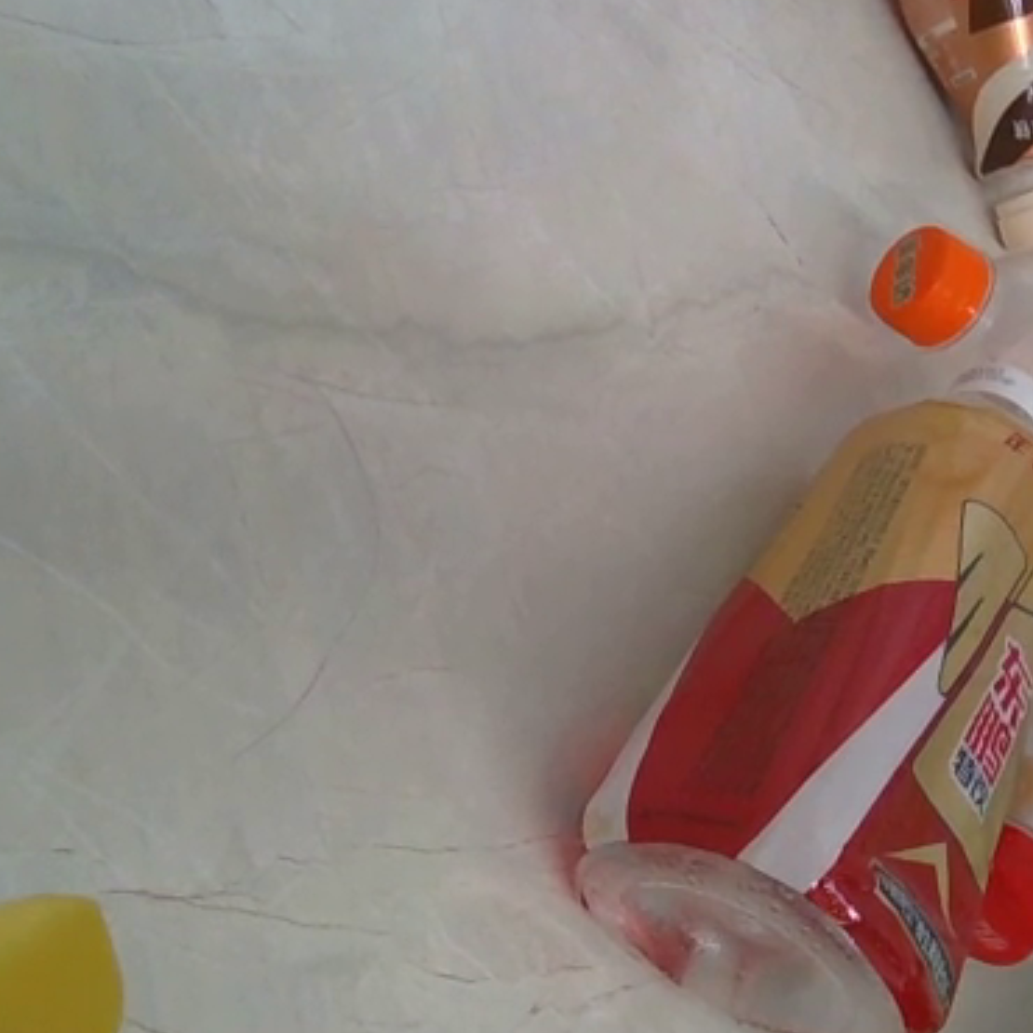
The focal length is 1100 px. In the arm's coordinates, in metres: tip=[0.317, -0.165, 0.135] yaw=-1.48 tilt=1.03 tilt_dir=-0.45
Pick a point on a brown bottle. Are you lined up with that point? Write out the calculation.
Brown bottle: at (992, 6)
Spot straight below the gripper: (190, 960)
Offset right in the image ≈ 0.199 m
Offset up in the image ≈ 0.295 m
Image right, in the arm's axes = (cos(yaw), sin(yaw)) = (cos(-1.48), sin(-1.48)) = (0.091, -0.996)
Image up, in the arm's axes = (-sin(yaw), cos(yaw)) = (0.996, 0.091)
Move = offset right × image right + offset up × image up = 0.199 × (0.091, -0.996) + 0.295 × (0.996, 0.091) = (0.312, -0.171) m
Target = tip + move = (0.317, -0.165) + (0.312, -0.171) = (0.629, -0.336) m
Length of the move = √(0.312² + (-0.171)²) = 0.356 m
Lined up (within 0.02 m)? 0.356 ≥ 0.02, so no
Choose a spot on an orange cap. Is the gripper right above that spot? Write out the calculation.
Orange cap: at (933, 286)
Spot straight below the gripper: (190, 960)
Offset right in the image ≈ 0.156 m
Offset up in the image ≈ 0.171 m
Image right, in the arm's axes = (cos(yaw), sin(yaw)) = (cos(-1.48), sin(-1.48)) = (0.091, -0.996)
Image up, in the arm's axes = (-sin(yaw), cos(yaw)) = (0.996, 0.091)
Move = offset right × image right + offset up × image up = 0.156 × (0.091, -0.996) + 0.171 × (0.996, 0.091) = (0.185, -0.140) m
Target = tip + move = (0.317, -0.165) + (0.185, -0.140) = (0.502, -0.305) m
Length of the move = √(0.185² + (-0.140)²) = 0.232 m
Lined up (within 0.02 m)? 0.232 ≥ 0.02, so no
